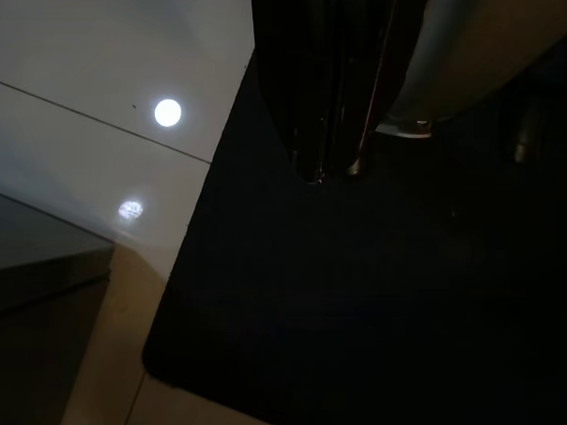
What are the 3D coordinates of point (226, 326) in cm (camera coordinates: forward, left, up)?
(65.7, 10.0, -20.1)

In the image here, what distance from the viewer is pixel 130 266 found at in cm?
67.1

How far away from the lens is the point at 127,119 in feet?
2.219

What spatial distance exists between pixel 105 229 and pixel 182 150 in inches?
7.86

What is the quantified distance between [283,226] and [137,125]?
31.9cm

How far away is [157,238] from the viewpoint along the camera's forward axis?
2.191 feet

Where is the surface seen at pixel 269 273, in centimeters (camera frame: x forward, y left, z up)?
(64.8, 2.4, -10.6)

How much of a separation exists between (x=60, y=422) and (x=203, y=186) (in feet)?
1.722

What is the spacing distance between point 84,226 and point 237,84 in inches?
14.79

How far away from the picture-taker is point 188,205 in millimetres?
664

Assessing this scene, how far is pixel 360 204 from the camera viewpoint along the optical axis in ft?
2.083

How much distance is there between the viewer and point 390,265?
0.633 m

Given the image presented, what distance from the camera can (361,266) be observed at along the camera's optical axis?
0.636 m

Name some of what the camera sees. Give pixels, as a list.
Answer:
- black floor mat (379, 309)

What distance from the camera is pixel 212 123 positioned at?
0.661 metres
